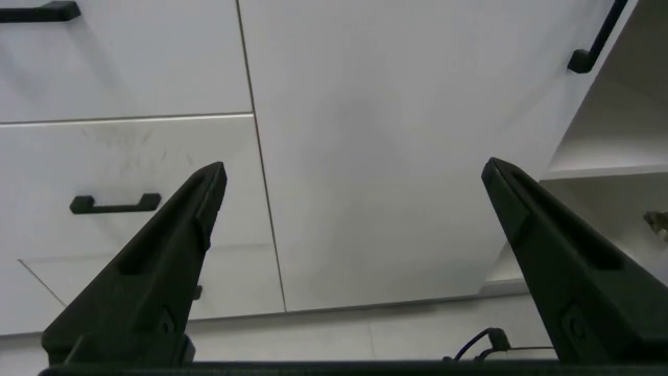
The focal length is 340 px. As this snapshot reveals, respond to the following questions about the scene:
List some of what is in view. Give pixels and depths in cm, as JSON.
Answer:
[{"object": "shut cabinet door", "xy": [397, 146], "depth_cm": 43.9}]

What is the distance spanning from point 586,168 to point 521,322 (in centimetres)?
41.4

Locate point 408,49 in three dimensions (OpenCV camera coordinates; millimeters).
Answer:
(81, -151, 357)

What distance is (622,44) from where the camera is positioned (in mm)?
740

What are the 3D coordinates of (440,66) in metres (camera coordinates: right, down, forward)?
(0.119, -0.139, 0.372)

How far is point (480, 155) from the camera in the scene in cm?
46.2

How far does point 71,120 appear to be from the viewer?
14.85 inches

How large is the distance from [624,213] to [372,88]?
72.7 cm

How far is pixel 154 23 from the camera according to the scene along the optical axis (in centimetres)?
31.8

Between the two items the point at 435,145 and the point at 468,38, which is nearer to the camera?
the point at 468,38

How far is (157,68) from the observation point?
34.5 centimetres

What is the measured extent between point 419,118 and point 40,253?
22.03 inches

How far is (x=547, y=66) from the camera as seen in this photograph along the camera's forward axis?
1.262ft

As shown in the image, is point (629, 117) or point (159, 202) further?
point (629, 117)

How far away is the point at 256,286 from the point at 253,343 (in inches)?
7.89

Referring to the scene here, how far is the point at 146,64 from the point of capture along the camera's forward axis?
34.2 centimetres

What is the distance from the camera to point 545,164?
1.589 ft

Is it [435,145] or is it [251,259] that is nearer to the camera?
[435,145]
